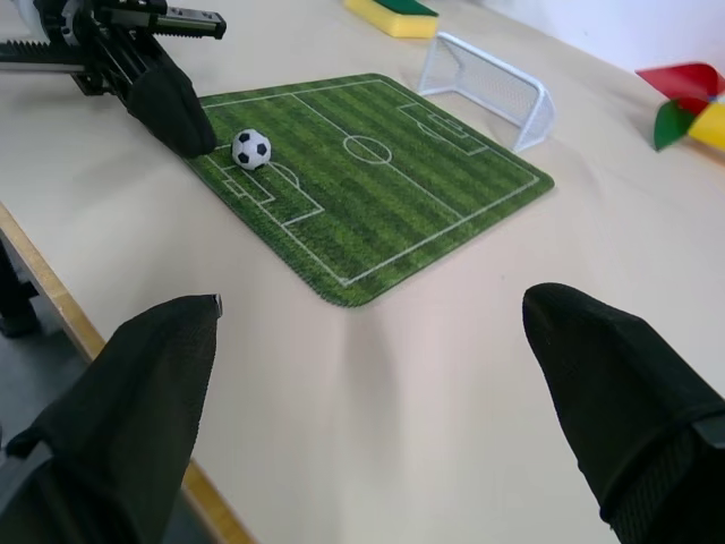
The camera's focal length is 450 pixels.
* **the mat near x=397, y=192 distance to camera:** 11 in
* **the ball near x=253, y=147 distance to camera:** 10 in
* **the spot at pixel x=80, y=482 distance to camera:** 2 in
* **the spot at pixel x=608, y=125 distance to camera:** 18 in
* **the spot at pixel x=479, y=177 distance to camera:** 13 in
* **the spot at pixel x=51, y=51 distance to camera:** 9 in
